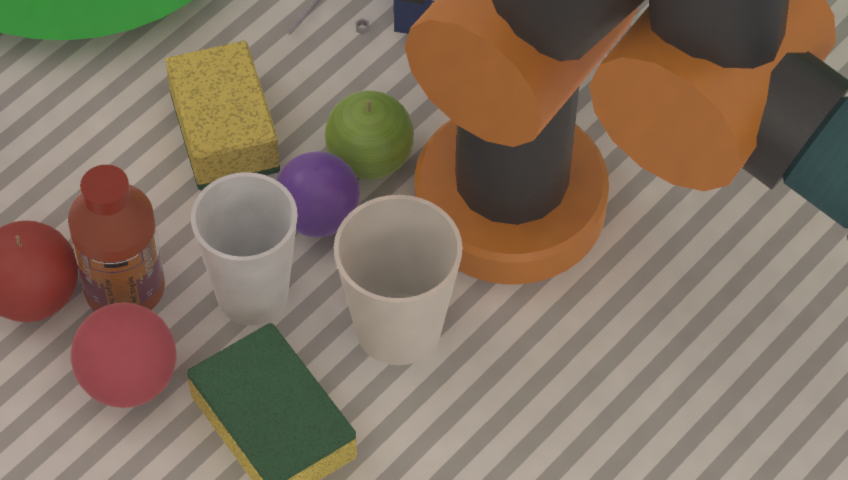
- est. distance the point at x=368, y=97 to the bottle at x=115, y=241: 0.2 m.
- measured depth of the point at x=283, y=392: 1.4 m.
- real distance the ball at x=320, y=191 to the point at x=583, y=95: 0.2 m.
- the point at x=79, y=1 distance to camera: 1.6 m.
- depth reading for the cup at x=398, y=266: 1.5 m.
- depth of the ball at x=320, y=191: 1.5 m.
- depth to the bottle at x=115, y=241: 1.4 m.
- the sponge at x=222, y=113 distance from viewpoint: 1.5 m.
